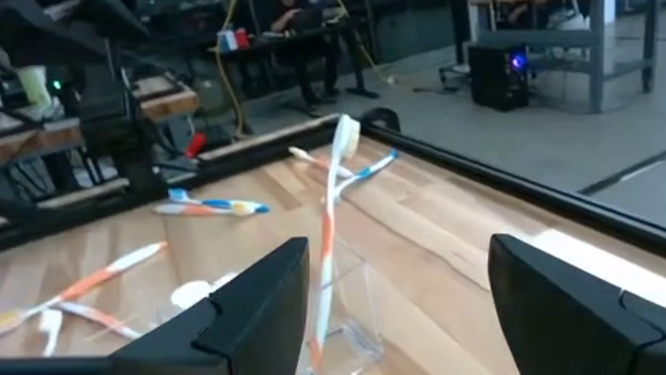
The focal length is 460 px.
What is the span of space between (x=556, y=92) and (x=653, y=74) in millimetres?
814

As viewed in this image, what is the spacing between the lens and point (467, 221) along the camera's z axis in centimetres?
46.8

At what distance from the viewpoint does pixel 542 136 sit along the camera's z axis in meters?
2.910

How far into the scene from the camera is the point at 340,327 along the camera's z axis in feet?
1.183

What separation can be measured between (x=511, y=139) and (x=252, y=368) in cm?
316.1

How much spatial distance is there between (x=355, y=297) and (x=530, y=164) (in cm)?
244.9

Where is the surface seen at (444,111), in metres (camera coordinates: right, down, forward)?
(0.954, -0.647, 3.849)

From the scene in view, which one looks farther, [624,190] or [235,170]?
[624,190]

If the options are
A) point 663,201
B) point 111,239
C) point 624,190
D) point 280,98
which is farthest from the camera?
point 280,98

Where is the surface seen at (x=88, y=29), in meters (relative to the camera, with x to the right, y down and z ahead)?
(-0.234, -0.152, 0.453)

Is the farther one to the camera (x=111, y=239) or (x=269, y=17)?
(x=269, y=17)

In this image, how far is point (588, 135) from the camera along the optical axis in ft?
9.089

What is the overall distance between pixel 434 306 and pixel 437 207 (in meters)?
0.170

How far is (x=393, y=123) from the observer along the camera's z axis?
815 millimetres

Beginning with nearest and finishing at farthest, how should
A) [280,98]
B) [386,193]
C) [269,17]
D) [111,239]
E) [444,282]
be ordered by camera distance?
[444,282], [386,193], [111,239], [269,17], [280,98]

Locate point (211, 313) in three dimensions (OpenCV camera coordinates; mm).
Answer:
(-18, 19, 70)

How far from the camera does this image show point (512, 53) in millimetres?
3341

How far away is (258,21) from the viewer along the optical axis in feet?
14.959

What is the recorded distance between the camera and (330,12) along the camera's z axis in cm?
459.2

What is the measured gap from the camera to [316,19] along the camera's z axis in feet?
14.806

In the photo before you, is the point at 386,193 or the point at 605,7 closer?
the point at 386,193

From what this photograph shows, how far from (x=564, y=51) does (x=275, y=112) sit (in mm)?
2818

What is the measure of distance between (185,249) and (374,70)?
4.778 meters
